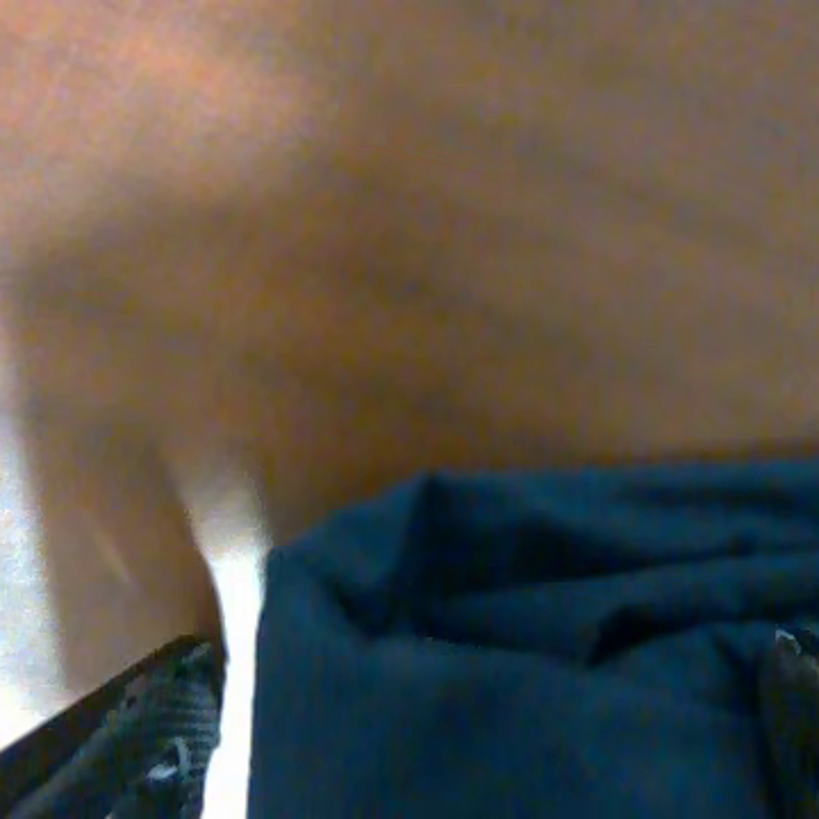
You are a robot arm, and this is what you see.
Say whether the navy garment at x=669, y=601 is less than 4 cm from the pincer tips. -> Yes
